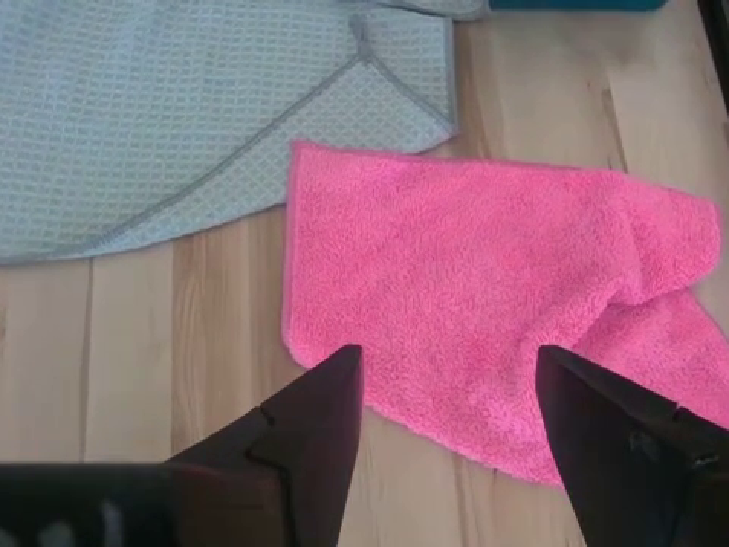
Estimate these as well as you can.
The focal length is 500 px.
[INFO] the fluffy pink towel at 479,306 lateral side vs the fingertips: Right
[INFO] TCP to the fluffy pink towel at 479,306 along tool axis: 18.6 centimeters
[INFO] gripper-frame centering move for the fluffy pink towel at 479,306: Right by 3.5 centimeters; down by 6.8 centimeters
